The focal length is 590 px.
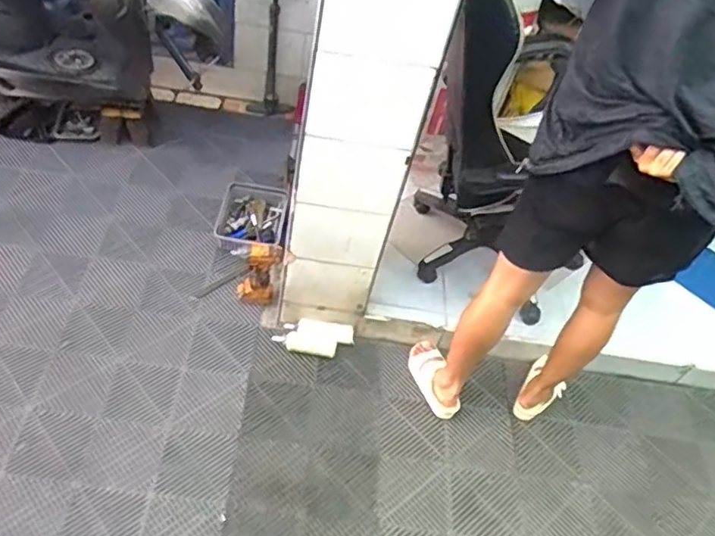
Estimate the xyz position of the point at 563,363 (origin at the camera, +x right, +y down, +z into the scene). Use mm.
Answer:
(536, 257, 1601)

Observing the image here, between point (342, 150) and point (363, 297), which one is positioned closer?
point (342, 150)

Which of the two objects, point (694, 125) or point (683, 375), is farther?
point (683, 375)

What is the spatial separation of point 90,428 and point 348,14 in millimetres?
1236

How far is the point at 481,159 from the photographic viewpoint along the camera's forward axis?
1.552 m

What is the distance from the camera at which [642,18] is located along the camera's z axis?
959mm

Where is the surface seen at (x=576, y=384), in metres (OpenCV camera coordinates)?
(0.681, 0.373, 1.905)

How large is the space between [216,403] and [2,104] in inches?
67.65

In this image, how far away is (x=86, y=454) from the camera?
1.489 metres

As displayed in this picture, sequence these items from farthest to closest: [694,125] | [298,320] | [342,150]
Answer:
[298,320] > [342,150] > [694,125]

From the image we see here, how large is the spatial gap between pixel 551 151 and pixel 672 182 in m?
0.206

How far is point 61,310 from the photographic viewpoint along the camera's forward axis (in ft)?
5.705

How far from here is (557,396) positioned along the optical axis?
1.764 m

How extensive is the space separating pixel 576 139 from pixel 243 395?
42.05 inches

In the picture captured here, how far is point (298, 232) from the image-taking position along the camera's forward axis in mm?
1598

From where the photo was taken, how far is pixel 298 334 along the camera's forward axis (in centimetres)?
179.3

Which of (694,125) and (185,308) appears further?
(185,308)

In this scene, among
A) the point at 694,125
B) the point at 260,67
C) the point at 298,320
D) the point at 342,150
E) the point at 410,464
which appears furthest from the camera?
the point at 260,67

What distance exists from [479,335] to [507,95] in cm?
105.0

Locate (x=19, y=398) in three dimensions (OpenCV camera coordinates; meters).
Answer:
(-0.979, 0.376, 1.587)

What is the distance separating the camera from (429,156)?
2.299 meters

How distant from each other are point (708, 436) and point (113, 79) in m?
2.313

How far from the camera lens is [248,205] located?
6.960 ft
